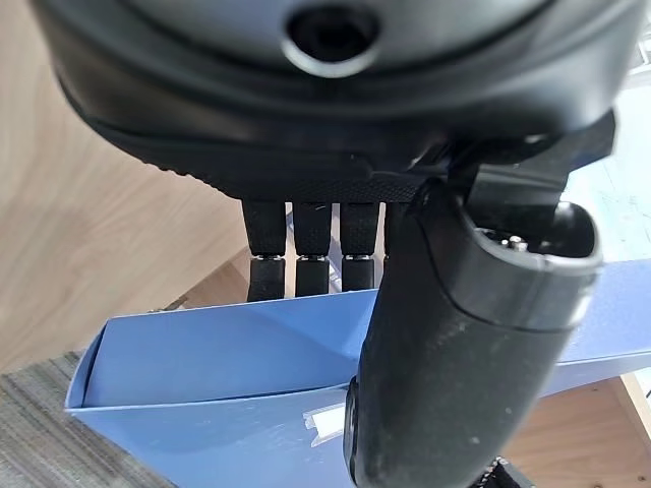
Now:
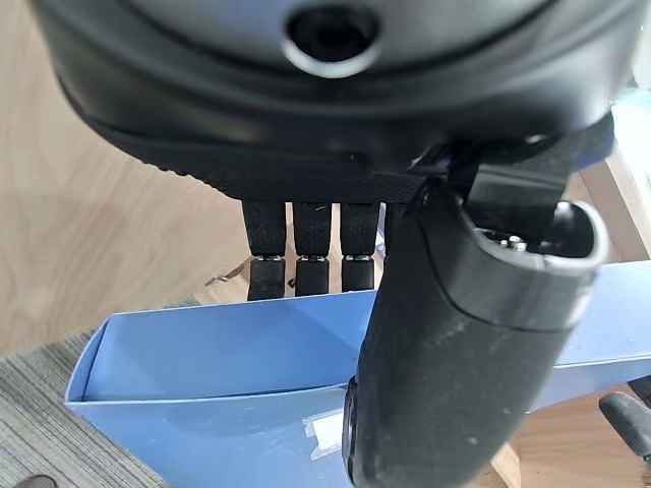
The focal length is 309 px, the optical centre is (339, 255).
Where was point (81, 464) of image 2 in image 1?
out of view
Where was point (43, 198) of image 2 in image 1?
out of view
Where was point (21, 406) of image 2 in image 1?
out of view
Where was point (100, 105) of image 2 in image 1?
on the gripper
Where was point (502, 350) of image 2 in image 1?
on the gripper
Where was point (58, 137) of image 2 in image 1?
out of view
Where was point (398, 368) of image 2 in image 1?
on the gripper
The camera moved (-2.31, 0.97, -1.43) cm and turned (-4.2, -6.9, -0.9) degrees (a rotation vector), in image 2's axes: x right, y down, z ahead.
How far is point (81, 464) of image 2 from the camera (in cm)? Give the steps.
Same point in image 1: out of view, so can't triangulate
Depth by eye ≈ 50.8 cm
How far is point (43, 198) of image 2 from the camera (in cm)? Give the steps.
Same point in image 1: out of view, so can't triangulate
Depth by eye ≈ 19.2 cm
